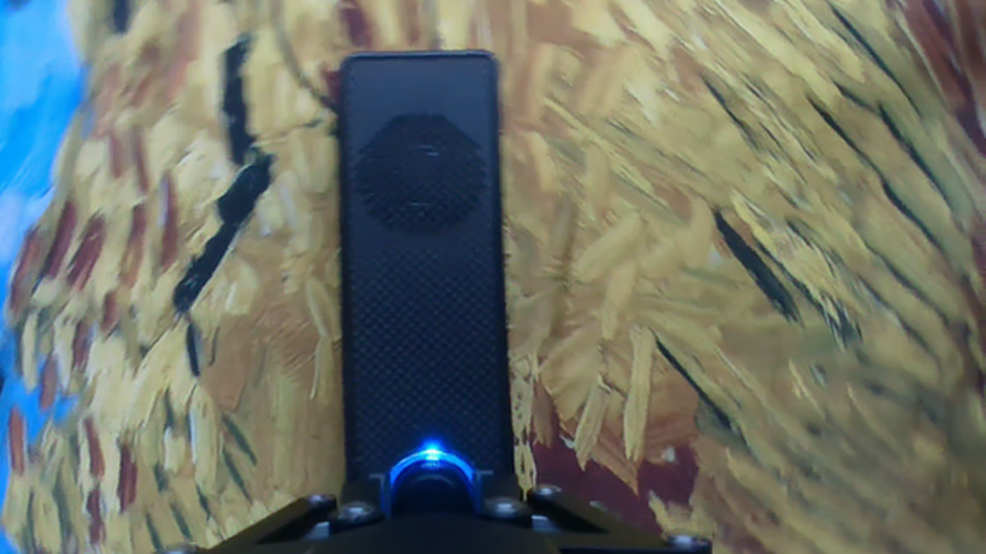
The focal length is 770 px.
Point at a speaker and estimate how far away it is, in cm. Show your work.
Position in the image: (417, 127)
Endpoints: (342, 267), (502, 260)
Span in the image = sqrt((502 - 342)^2 + (267 - 260)^2) = 160 px
Physical span ≈ 5.5 cm
Depth = focal length * physical span / span in the image = 770 * 5.5 / 160 = 26.5 cm
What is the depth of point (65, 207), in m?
0.304
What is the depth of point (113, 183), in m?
0.307
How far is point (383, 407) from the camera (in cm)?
26.3
